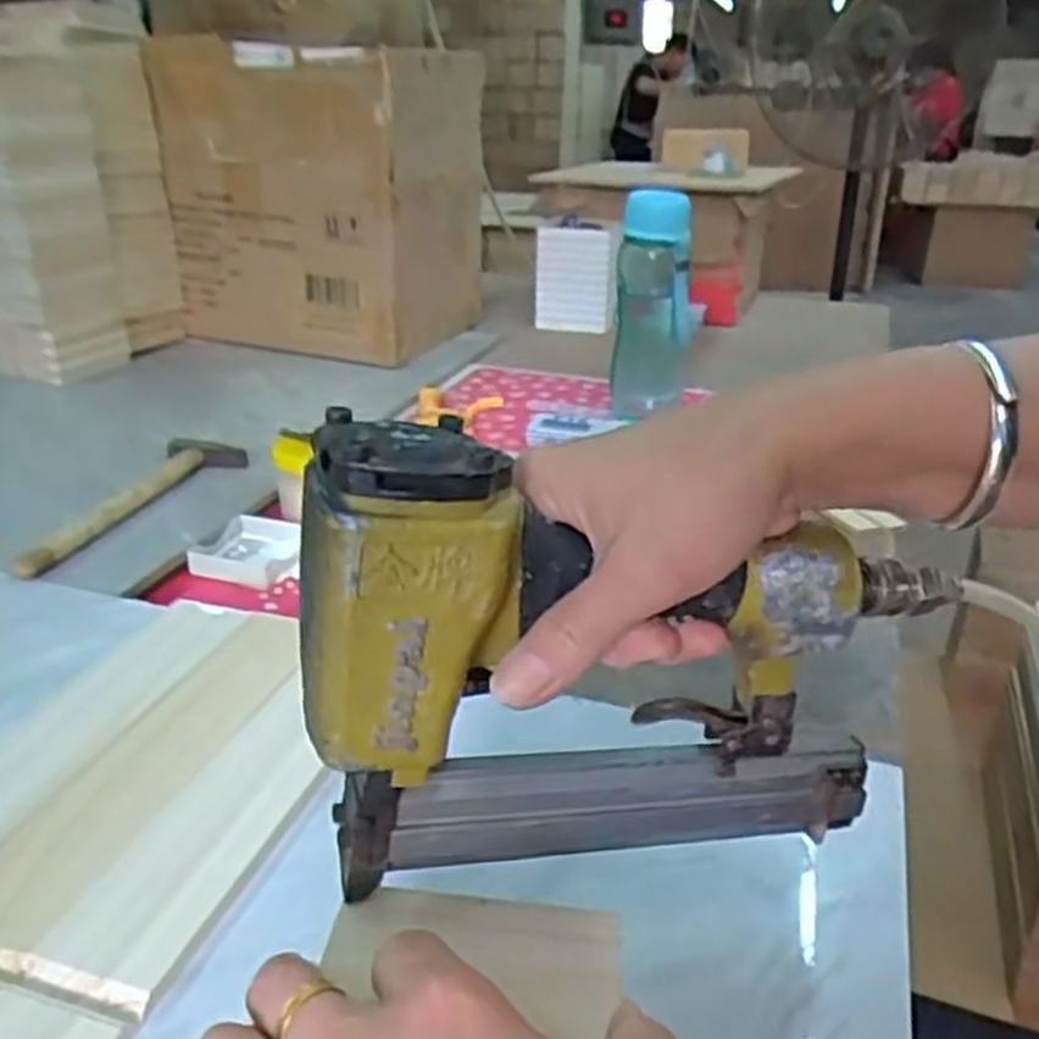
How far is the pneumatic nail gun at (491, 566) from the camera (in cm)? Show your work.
Opposite edges: (300, 595), (959, 595)
Actual size across the line of sight ≈ 22.7 cm
Size in pixels = 959 - 300 = 659 px
Focal length ≈ 950 px
Depth = focal length · actual size / size in pixels = 950 · 22.7 / 659 = 32.7 cm
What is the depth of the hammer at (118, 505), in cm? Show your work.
Opposite edges: (11, 568), (239, 447)
Actual size across the line of sight ≈ 21.1 cm
Size in pixels = √((239 - 11)² + (568 - 447)²) = 258 px
Depth = focal length · actual size / size in pixels = 950 · 21.1 / 258 = 77.7 cm
